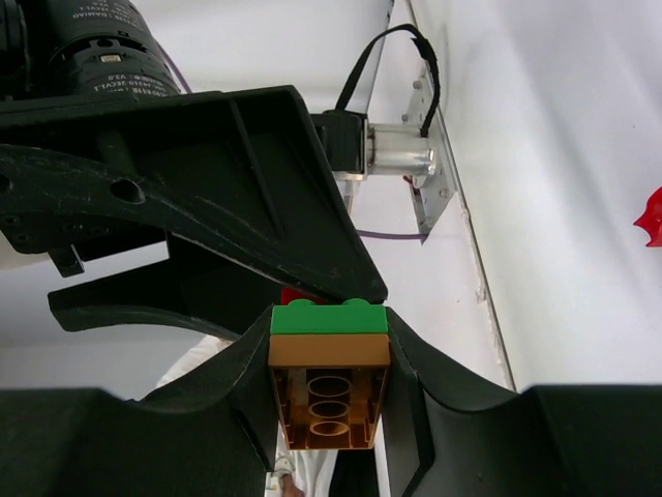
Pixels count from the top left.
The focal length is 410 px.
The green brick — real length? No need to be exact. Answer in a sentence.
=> From one end to the other, the green brick is roughly 3 cm.
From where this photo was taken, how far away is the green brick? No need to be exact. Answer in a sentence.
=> The estimated depth of the green brick from the camera is 11 cm.
